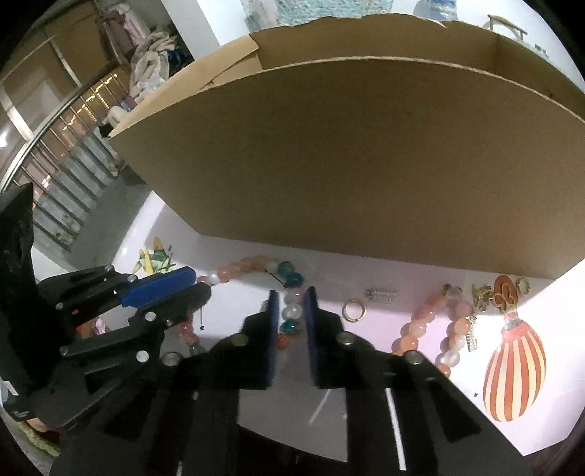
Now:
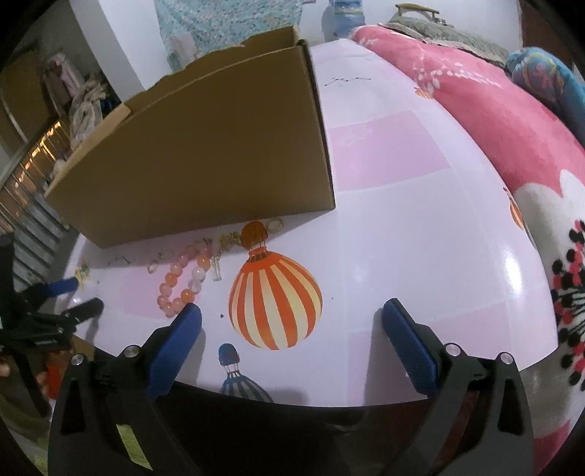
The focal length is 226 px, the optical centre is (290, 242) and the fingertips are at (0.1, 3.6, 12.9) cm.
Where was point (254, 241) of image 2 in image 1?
[508, 304]
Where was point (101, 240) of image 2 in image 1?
[202, 222]
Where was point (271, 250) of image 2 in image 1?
[522, 319]
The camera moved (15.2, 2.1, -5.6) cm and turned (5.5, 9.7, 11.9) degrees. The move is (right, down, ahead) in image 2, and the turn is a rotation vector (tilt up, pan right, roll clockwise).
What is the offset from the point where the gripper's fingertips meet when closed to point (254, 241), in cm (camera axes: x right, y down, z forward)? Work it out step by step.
Match in image 1: (508, 304)
Lens distortion: too large to triangulate
Depth: about 16.1 cm
Right of the camera = (x - centre x) * depth / focal length = (254 - 290) * 16.1 / 226 = -2.6 cm
Down from the camera = (y - centre y) * depth / focal length = (241 - 242) * 16.1 / 226 = -0.1 cm
Offset = (right, down, depth) - fingertips = (-2.6, -0.1, 16.1) - (0.1, 3.6, 12.9) = (-2.7, -3.7, 3.2) cm
Between the fingers? no
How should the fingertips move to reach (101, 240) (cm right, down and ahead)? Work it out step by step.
Match in image 1: (202, 222)
Lens distortion: too large to triangulate
Depth: about 20.2 cm
Right of the camera: about -23.0 cm
Down from the camera: about -0.2 cm
Offset = (right, down, depth) - fingertips = (-23.0, -0.2, 20.2) - (0.1, 3.6, 12.9) = (-23.1, -3.8, 7.3) cm
Between the fingers? no
